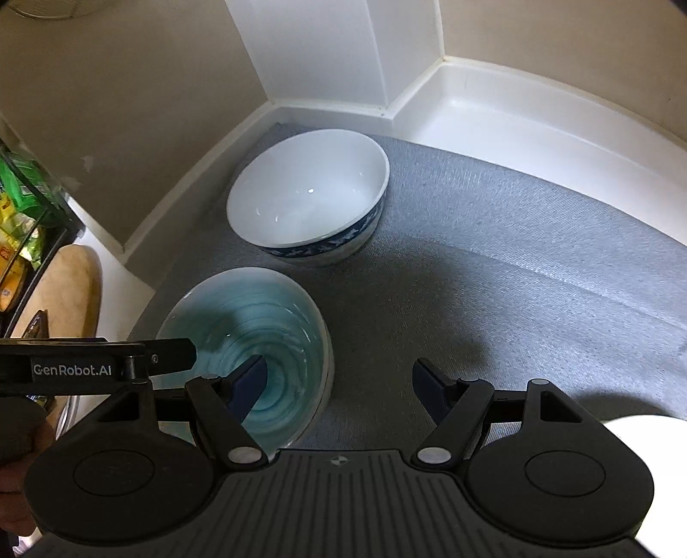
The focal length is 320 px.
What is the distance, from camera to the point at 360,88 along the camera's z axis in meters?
0.217

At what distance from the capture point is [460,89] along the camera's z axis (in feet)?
0.864

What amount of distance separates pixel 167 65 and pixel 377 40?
0.512ft

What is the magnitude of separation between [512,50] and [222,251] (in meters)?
0.336

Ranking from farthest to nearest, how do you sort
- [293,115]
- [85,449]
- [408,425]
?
[293,115]
[408,425]
[85,449]

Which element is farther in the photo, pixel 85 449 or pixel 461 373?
pixel 461 373

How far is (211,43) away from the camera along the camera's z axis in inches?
7.64

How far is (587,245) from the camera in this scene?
0.159 metres

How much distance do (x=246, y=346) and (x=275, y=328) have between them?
0.80 inches

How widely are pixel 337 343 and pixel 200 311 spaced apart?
7.5 centimetres

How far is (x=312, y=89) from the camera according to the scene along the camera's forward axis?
0.787 feet

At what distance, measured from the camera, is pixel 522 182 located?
18.8 cm

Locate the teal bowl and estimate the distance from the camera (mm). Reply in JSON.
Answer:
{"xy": [275, 339], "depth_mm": 168}

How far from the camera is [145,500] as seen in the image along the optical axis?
3.9 cm

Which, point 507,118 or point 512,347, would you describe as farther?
point 507,118

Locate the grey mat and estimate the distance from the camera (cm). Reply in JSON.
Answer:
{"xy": [494, 275], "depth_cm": 16.7}

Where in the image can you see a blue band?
(329, 246)

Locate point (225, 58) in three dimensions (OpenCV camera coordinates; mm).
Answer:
(-91, -196, 212)

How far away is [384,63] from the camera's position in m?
0.190

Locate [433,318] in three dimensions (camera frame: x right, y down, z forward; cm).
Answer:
(5.4, 1.6, 16.6)
